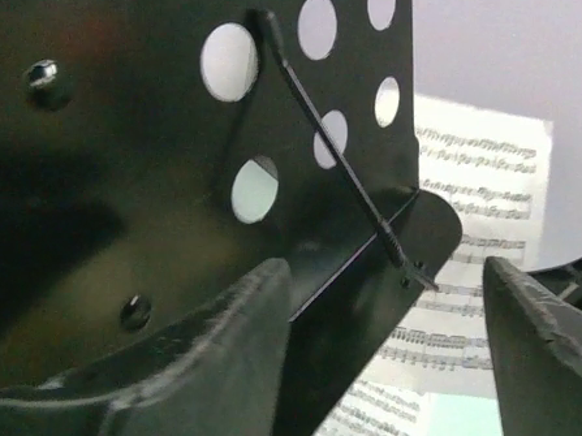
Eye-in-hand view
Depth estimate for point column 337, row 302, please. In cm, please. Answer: 22.1 centimetres from the camera.
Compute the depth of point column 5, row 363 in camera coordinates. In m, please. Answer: About 0.135 metres from the camera.
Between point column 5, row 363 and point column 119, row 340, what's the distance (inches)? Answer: roughly 1.1 inches
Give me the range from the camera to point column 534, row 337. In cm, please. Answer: It's 8.8 centimetres away.
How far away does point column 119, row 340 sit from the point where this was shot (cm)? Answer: Approximately 15.7 centimetres.
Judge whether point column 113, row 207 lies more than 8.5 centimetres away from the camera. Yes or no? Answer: Yes
